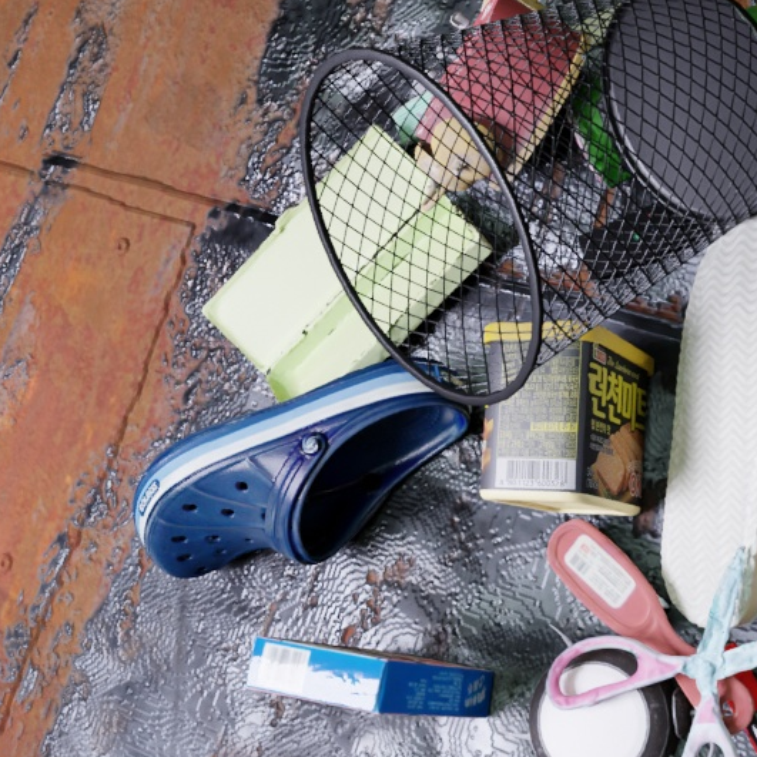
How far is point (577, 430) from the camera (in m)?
0.755
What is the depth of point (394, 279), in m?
0.889
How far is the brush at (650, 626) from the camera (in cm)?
79.1
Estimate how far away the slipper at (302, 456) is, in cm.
86.1
